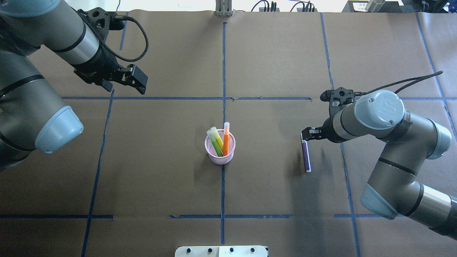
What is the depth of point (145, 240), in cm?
73.3
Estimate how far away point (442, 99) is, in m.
0.901
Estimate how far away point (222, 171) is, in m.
0.803
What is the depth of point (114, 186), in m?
0.787
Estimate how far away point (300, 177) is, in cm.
79.8
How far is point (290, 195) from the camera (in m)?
0.784
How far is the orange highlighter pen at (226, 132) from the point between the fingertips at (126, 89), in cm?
29.5
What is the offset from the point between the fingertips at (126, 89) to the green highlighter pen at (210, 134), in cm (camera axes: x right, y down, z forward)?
20.4, 11.7, 9.8
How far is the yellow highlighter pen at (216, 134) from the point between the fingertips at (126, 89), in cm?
27.8
